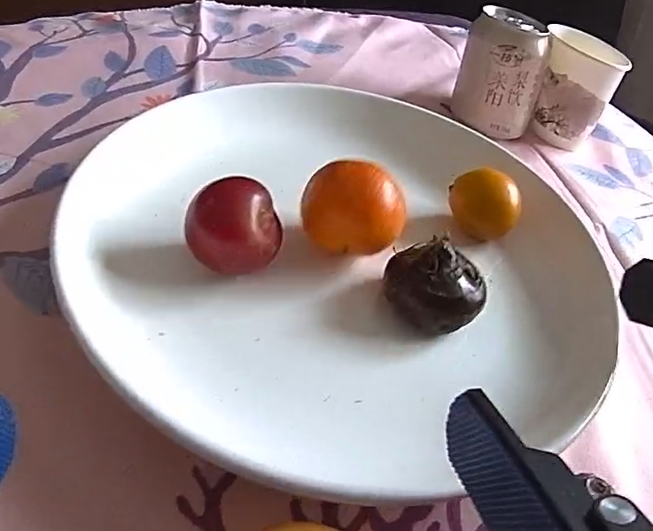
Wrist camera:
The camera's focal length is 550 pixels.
The distance from the camera to the spot at (327,529) comes out to 14 cm.
Between the spot at (360,197) and the spot at (617,23), the one that comes first in depth is the spot at (360,197).
The depth of the spot at (522,140) is 40 cm.
The distance between the lens and the spot at (33,329) is 20 cm.
A string stretched from the spot at (522,140) to the spot at (218,191) would measure 29 cm.
The range from the camera to the spot at (270,240) is 22 cm.
